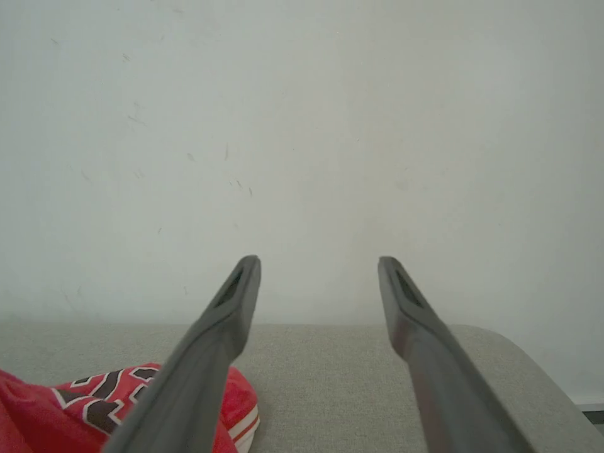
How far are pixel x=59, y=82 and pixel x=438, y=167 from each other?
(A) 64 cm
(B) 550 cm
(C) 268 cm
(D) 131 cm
(A)
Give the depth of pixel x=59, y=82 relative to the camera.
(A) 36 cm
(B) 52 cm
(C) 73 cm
(B)
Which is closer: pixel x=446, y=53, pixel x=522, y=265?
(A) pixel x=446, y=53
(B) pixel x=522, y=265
(A)
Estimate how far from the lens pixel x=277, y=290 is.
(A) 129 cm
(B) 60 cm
(B)
